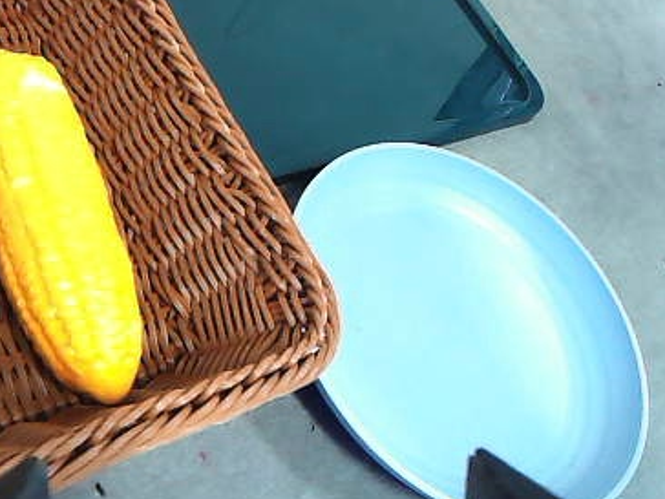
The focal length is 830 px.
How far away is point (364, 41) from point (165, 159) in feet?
0.704

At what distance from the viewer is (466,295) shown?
439 millimetres

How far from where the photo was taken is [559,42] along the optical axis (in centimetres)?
63.2

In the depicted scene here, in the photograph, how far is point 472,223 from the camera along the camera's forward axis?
1.554 ft

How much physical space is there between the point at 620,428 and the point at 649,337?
0.305 ft

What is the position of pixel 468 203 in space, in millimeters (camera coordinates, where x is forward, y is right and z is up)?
(476, 76, 26)

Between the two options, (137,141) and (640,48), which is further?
(640,48)

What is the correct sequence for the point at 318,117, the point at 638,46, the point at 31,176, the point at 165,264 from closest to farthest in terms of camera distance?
the point at 31,176, the point at 165,264, the point at 318,117, the point at 638,46

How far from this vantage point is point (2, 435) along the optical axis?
263 mm

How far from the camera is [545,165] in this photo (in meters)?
0.540

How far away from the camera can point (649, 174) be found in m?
0.592

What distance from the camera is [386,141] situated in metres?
0.474

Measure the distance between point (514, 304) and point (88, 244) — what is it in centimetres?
25.3

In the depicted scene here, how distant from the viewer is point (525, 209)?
477mm

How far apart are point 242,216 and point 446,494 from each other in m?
0.147

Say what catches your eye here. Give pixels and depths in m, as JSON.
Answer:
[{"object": "corn", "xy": [46, 222], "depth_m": 0.277}, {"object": "brown wicker basket", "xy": [211, 150], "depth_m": 0.334}]

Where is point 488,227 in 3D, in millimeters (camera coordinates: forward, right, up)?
(478, 87, 12)

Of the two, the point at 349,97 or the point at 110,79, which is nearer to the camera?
the point at 110,79
